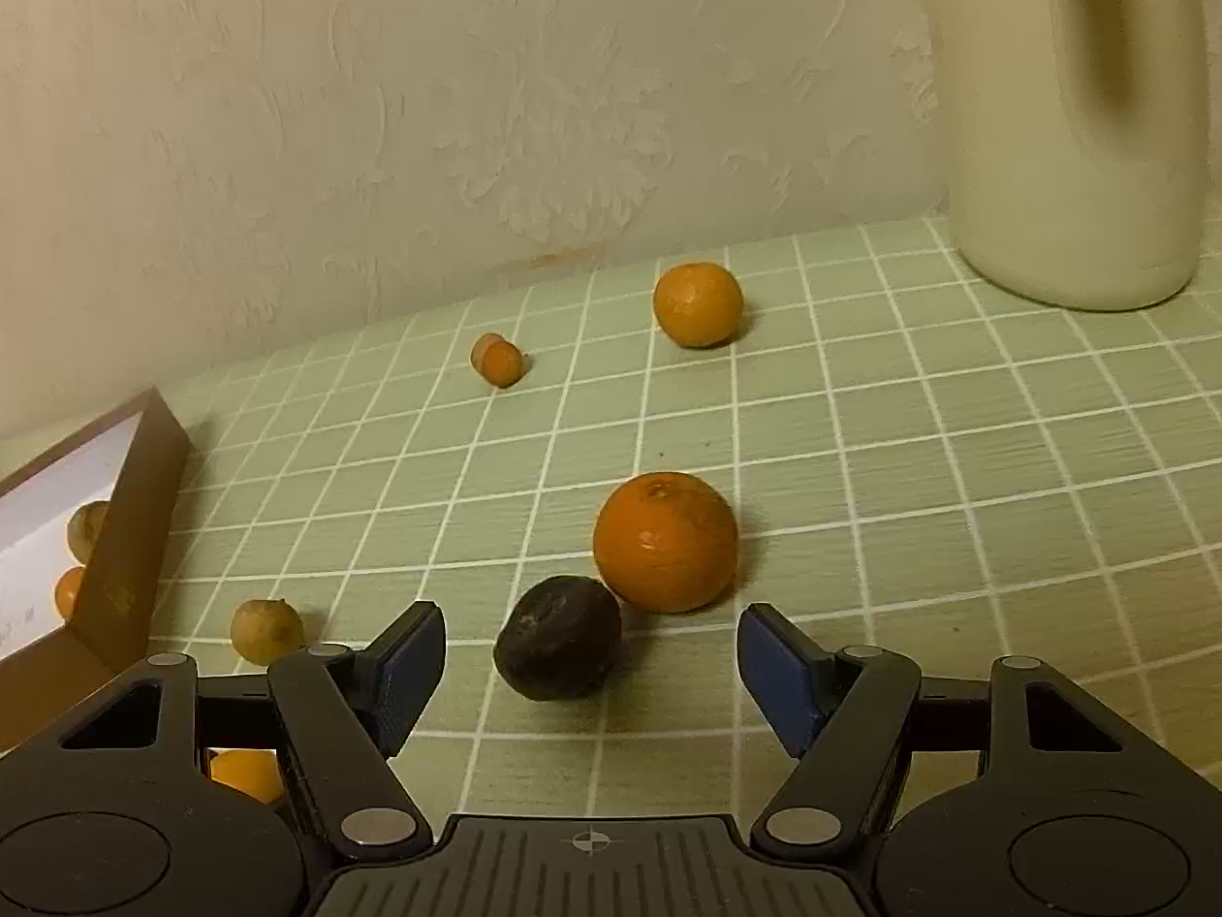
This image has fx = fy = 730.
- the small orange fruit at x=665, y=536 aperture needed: 41 mm
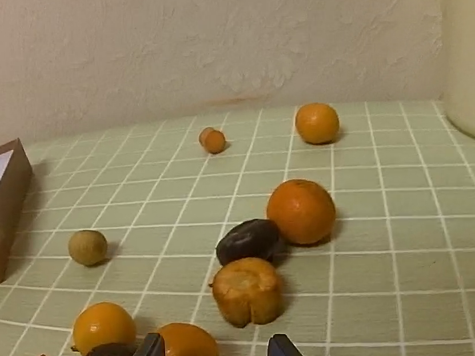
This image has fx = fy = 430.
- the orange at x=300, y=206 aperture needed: 37 mm
